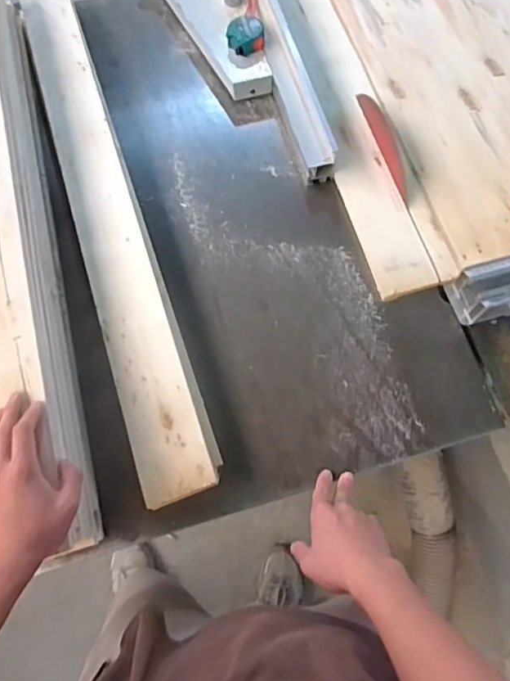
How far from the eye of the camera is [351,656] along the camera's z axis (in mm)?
477

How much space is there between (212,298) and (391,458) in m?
0.335

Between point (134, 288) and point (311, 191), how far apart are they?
33.0 centimetres

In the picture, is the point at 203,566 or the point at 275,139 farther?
the point at 203,566

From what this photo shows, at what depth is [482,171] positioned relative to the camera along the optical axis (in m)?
0.821

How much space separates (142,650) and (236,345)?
379 mm

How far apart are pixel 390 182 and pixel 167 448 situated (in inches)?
20.83

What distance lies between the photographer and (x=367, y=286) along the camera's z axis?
2.573 ft

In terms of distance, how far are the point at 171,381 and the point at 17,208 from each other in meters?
0.293

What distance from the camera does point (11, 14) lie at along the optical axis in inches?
34.01

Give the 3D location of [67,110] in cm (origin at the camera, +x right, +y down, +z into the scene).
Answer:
(-29.1, -35.7, 79.6)

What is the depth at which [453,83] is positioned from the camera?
2.880 feet

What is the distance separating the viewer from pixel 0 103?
2.308ft

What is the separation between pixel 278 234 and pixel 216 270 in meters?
0.115

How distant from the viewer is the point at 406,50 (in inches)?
35.29

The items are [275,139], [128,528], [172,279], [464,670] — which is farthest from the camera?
[275,139]

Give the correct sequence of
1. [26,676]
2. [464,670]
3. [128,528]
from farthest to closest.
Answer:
[26,676] → [128,528] → [464,670]

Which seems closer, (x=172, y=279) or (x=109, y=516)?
(x=109, y=516)

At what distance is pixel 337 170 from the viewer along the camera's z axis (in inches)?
32.67

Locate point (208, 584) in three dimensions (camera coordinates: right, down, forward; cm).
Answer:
(-10.8, 56.4, 129.0)

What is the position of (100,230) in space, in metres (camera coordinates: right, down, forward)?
(-0.221, -0.159, 0.750)

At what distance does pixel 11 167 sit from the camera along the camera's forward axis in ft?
2.221

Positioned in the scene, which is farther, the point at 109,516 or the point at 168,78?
the point at 168,78
